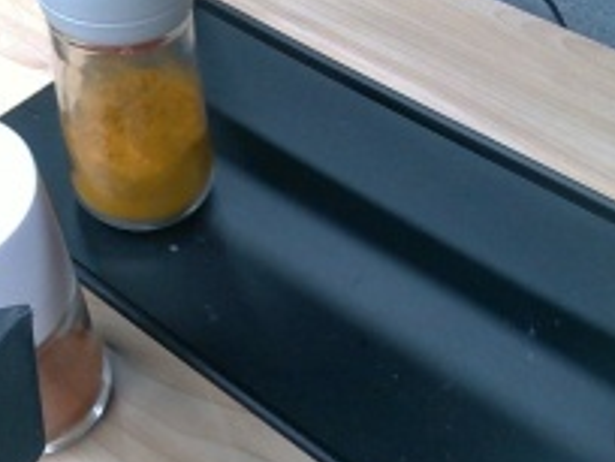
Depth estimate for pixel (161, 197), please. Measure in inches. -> approx. 11.2 in
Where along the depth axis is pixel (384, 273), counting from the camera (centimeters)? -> approx. 30.3 cm
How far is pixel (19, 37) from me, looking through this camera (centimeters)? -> approx. 40.9 cm
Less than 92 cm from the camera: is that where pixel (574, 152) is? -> yep
